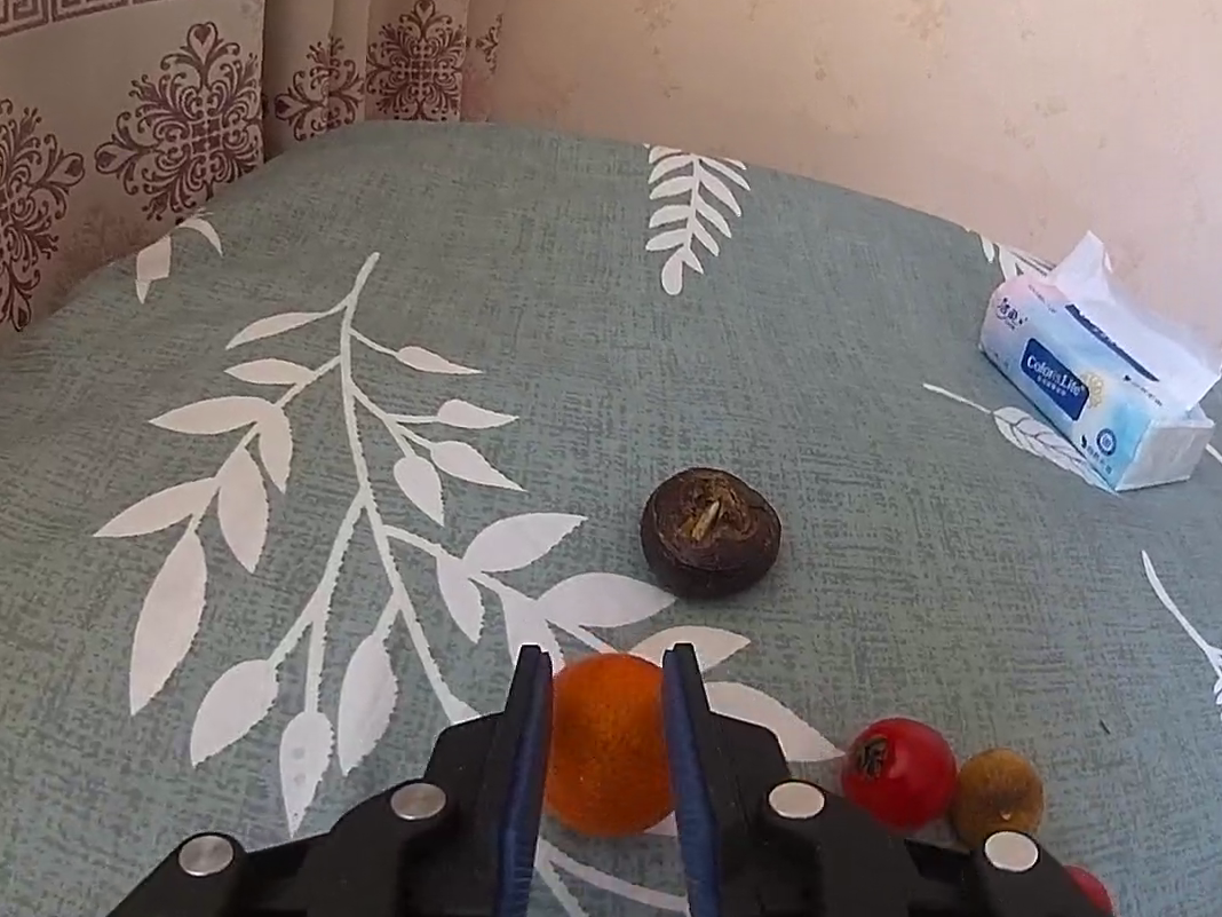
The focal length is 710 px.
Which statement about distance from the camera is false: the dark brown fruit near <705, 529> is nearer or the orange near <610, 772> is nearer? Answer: The dark brown fruit is nearer
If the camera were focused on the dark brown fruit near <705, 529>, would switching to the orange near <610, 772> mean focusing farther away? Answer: No
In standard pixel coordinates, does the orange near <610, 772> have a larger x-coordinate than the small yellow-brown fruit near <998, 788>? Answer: No
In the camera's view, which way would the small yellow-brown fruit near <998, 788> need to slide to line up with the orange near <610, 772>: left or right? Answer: Left
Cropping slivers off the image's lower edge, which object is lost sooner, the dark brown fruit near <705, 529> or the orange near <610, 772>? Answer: The orange
